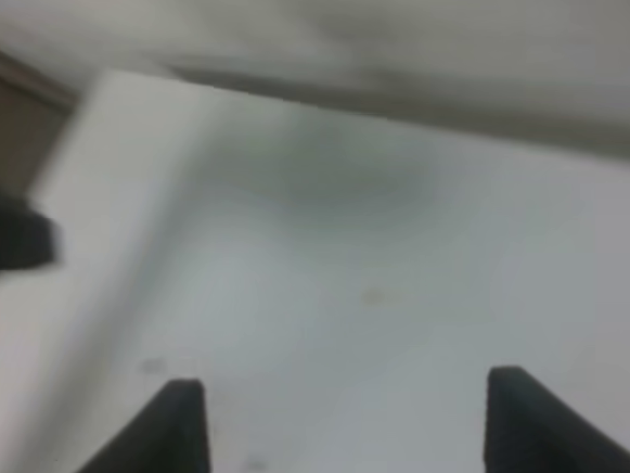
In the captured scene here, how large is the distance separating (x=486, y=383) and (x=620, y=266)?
0.244 ft

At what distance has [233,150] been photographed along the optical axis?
500 mm

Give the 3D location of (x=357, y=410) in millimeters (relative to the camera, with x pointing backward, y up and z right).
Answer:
(-332, -87, 21)

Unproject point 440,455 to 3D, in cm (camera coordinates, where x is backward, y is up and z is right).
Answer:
(-29.1, -9.6, 5.5)

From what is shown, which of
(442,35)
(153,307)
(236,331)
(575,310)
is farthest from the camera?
(153,307)

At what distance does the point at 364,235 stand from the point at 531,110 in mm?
118

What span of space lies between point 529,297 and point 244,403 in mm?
184

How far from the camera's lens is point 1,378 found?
62.4 cm

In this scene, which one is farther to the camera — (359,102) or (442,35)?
(359,102)

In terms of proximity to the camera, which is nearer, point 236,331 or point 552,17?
point 552,17

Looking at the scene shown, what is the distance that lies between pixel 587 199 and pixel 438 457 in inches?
5.10

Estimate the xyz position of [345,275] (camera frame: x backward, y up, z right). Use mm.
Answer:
(-372, -22, 17)

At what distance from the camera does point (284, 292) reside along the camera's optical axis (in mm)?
402

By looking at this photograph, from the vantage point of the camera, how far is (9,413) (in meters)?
0.582

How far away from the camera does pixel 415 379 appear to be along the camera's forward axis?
0.314 metres

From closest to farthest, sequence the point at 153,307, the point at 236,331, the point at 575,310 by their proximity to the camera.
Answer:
the point at 575,310, the point at 236,331, the point at 153,307

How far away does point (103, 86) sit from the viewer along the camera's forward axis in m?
0.743

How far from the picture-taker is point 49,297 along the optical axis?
62.3 centimetres

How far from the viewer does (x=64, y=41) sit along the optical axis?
0.679 metres

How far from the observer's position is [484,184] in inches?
12.86

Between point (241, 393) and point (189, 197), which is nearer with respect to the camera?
point (241, 393)

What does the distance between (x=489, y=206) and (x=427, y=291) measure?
2.01 inches
